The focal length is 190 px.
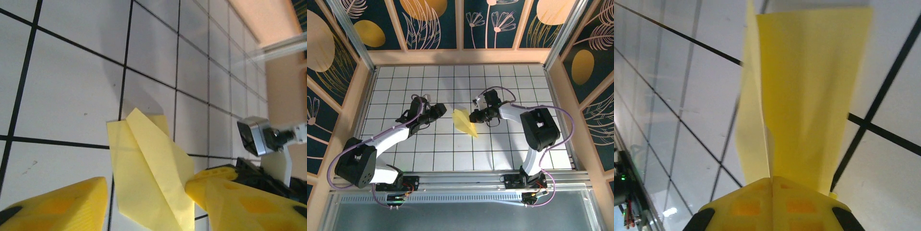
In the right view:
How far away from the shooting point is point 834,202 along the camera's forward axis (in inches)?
2.59

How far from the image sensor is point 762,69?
0.142 meters

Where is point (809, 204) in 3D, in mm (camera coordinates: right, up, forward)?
(15, -31, 69)

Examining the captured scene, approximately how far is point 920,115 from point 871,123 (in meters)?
0.020

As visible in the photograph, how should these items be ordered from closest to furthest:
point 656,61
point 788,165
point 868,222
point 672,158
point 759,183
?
point 759,183, point 868,222, point 788,165, point 672,158, point 656,61

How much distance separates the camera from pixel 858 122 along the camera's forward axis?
10.3 cm

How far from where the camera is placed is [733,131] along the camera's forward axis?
0.575 feet

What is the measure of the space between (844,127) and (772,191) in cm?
5.8

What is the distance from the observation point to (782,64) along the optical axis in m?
0.131

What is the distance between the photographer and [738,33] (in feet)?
0.534

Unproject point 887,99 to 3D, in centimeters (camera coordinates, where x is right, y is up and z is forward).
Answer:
(5.9, 0.9, 9.3)

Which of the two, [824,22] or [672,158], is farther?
[672,158]

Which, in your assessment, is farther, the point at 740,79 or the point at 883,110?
the point at 740,79

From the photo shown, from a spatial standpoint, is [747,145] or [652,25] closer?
[747,145]

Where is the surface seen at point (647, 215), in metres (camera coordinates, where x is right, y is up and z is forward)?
(-0.234, -0.189, 0.364)

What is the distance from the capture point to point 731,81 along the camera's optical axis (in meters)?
0.173

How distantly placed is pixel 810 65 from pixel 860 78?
3.1cm

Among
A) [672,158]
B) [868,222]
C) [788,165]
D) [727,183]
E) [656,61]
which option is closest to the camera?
[868,222]

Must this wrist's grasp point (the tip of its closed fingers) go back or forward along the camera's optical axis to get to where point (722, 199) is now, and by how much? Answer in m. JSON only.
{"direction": "back", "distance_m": 0.024}

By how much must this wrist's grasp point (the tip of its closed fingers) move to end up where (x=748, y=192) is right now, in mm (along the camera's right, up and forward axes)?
(-10, 5, -19)

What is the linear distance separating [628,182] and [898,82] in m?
0.504

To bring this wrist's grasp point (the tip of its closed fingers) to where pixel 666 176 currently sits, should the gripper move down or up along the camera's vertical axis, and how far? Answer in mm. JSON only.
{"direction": "down", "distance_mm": 57}

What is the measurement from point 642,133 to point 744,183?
0.295m

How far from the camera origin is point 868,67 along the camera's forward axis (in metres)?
0.098

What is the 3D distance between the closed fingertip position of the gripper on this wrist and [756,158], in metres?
0.064

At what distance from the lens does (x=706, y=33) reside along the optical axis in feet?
0.641

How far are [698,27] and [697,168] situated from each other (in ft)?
0.521
